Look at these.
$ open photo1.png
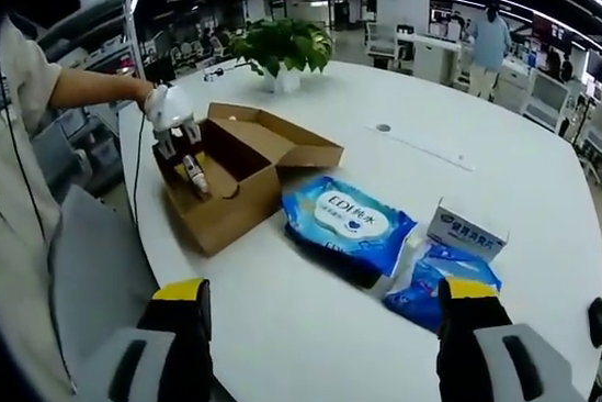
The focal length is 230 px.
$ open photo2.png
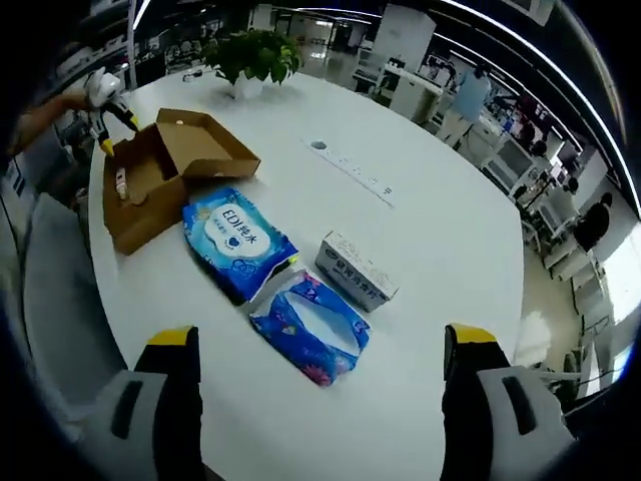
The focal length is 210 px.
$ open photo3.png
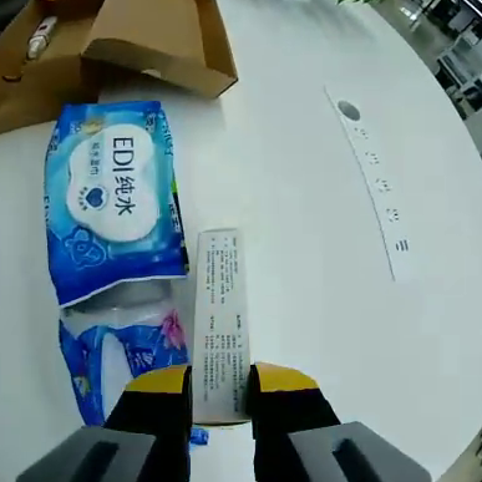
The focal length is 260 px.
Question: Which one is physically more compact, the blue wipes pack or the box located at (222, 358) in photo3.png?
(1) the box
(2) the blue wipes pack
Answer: 1

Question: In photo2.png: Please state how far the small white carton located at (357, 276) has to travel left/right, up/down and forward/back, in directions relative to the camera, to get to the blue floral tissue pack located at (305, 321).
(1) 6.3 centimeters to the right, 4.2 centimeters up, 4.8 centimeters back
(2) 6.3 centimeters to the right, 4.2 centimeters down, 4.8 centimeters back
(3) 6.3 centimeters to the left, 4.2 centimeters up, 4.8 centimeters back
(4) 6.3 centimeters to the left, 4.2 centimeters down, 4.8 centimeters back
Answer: 4

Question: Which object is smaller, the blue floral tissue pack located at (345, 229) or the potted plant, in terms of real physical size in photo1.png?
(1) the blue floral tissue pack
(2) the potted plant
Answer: 1

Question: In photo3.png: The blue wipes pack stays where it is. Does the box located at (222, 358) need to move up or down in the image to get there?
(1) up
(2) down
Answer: 1

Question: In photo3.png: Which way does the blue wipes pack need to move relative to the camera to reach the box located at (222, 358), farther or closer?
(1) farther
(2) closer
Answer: 2

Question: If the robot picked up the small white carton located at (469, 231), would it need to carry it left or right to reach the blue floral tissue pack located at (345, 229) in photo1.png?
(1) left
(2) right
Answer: 1

